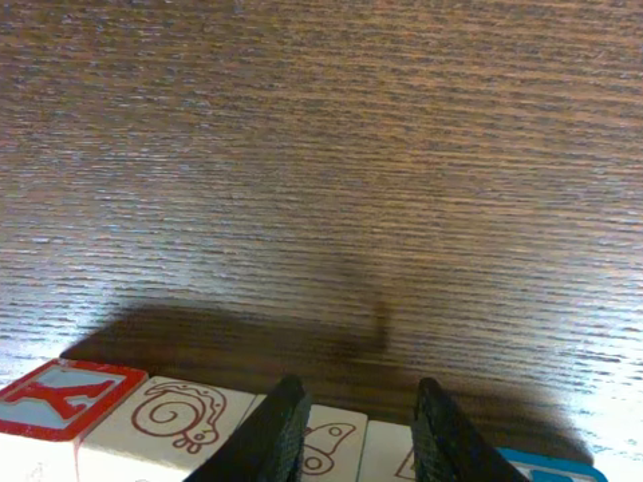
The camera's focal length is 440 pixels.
Operator: How far sideways, vertically and forward or back is the block at pixel (19, 434) from the tool tip?
A: left 0.074 metres / down 0.007 metres / back 0.004 metres
B: right 0.074 metres / down 0.007 metres / back 0.004 metres
Robot: A
